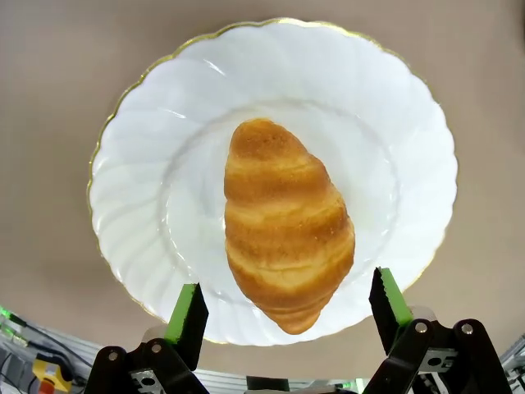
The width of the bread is 6.6cm.
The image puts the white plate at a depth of 14.5cm.
